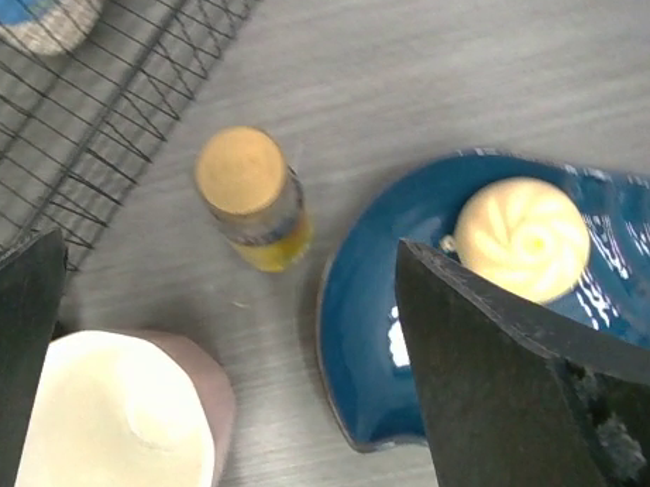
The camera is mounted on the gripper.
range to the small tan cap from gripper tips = 46 mm.
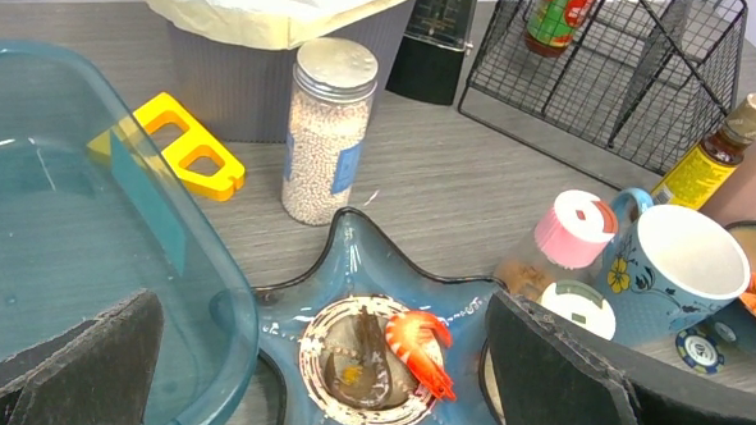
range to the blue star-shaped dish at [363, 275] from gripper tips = 284 mm.
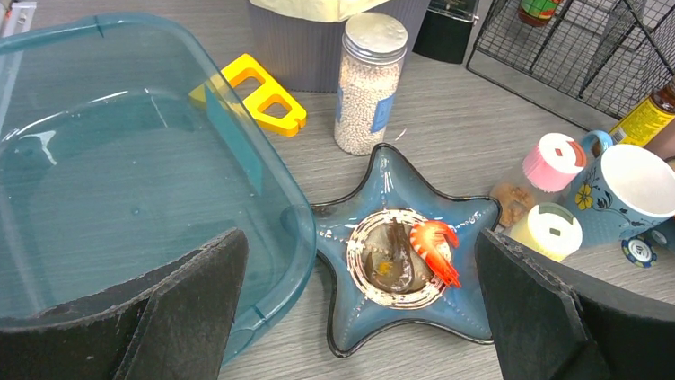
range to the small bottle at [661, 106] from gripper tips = 437 mm.
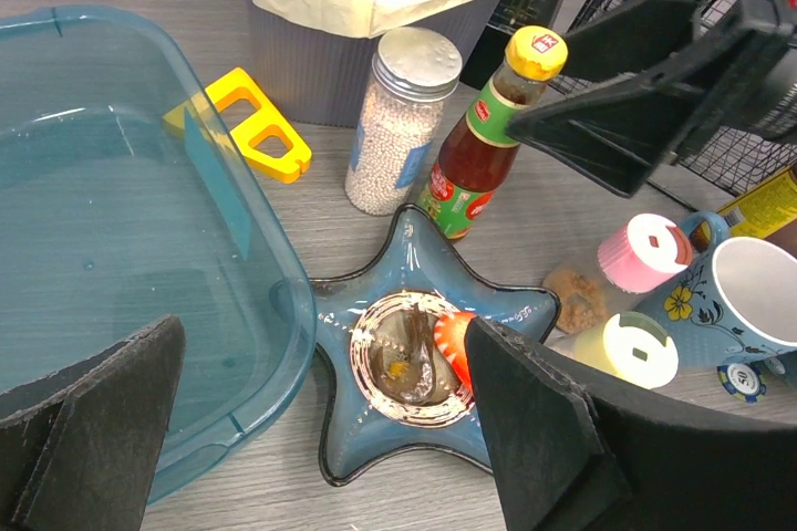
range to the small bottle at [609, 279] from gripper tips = 273 mm.
